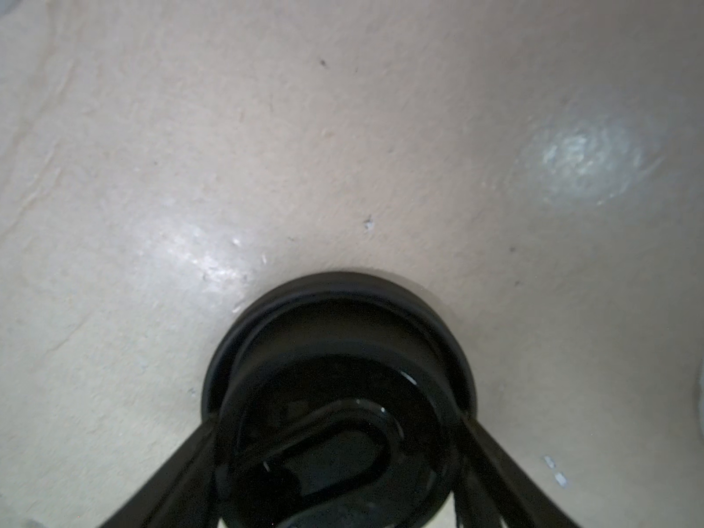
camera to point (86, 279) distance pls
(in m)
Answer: approx. 0.092 m
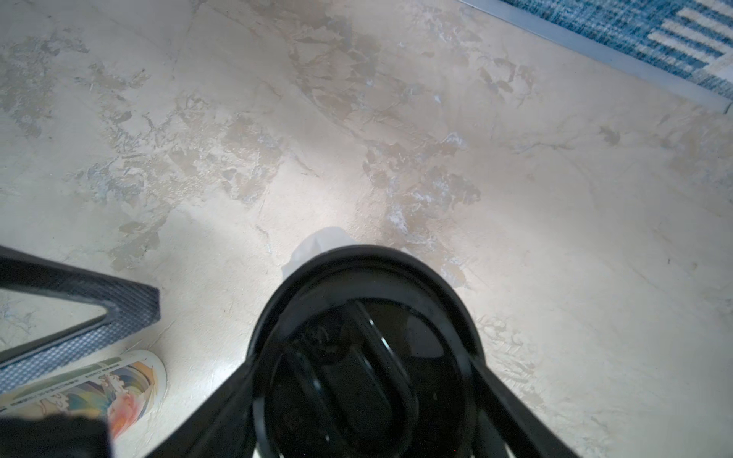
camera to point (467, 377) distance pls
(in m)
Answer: approx. 0.088 m
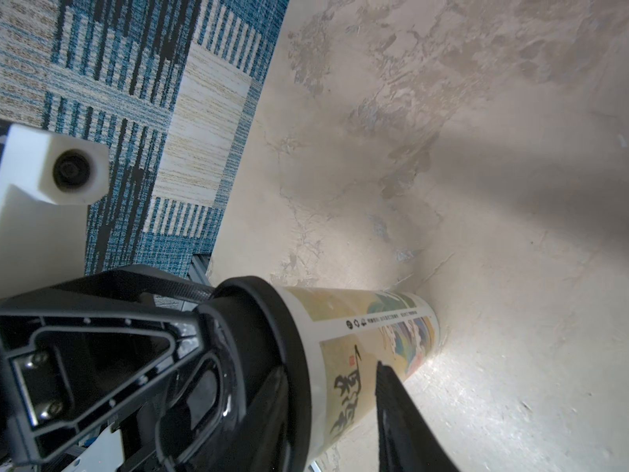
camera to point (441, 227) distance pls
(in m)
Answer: approx. 0.231 m
